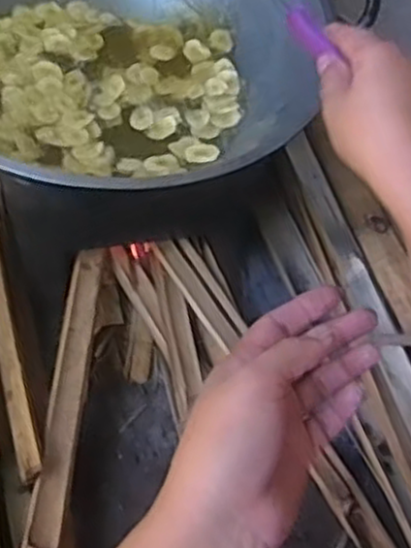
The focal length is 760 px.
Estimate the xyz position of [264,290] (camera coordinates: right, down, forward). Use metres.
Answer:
(0.066, 0.019, 0.862)

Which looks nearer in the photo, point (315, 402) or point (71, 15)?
point (315, 402)

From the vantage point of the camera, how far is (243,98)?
0.74 metres

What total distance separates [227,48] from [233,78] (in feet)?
0.13

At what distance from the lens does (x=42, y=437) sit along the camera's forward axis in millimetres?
663

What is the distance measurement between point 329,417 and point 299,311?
0.06 meters

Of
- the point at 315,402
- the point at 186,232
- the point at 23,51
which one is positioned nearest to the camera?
the point at 315,402

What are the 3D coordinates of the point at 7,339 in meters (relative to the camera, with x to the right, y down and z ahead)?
(-0.187, 0.062, 0.705)

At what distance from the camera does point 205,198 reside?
33.92 inches

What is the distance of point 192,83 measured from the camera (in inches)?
29.44

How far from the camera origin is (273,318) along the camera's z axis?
0.41 m

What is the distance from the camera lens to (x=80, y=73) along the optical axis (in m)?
0.74

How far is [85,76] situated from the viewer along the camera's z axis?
0.74 metres

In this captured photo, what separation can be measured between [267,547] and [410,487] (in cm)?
41.1

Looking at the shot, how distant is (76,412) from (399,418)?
31.3cm

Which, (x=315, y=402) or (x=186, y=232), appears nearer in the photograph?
(x=315, y=402)

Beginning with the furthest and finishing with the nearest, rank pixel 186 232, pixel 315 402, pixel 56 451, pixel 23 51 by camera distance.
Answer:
1. pixel 186 232
2. pixel 23 51
3. pixel 56 451
4. pixel 315 402

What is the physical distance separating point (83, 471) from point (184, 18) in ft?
1.54

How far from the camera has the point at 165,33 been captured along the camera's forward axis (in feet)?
2.54

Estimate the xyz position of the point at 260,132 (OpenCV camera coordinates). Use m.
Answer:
(0.050, -0.130, 0.698)

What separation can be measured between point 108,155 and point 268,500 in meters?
0.42

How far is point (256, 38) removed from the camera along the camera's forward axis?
2.533ft

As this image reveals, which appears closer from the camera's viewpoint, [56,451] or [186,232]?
[56,451]
